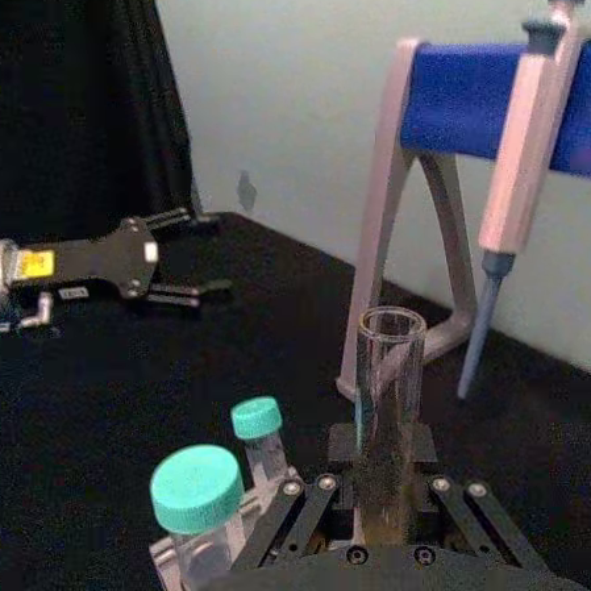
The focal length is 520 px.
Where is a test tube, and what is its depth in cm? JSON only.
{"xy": [383, 449], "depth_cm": 13.6}
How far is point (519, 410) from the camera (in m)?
0.41
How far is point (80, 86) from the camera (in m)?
0.90
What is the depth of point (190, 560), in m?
0.21
